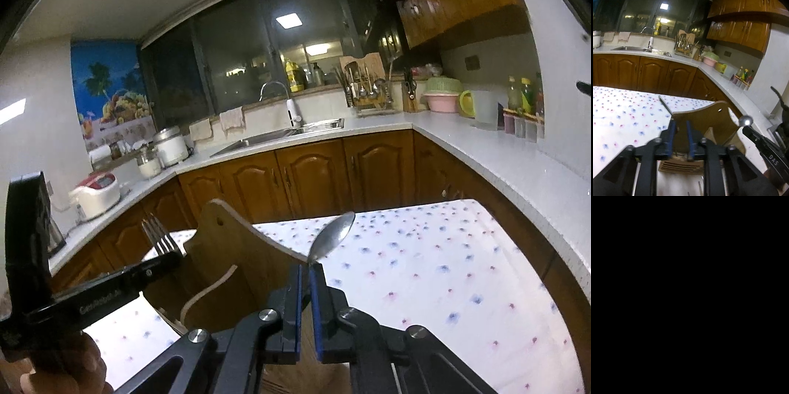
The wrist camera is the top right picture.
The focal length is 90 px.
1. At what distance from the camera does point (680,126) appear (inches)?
Point (680,126) sits about 6.1 inches away.
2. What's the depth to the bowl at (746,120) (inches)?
Around 6.7 inches.
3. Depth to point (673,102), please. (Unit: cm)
Around 40.7 centimeters.
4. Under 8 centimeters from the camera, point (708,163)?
yes
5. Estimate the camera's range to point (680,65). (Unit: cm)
106.7 centimeters from the camera.
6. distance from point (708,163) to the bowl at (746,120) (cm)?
Best guess: 15.8 centimeters.
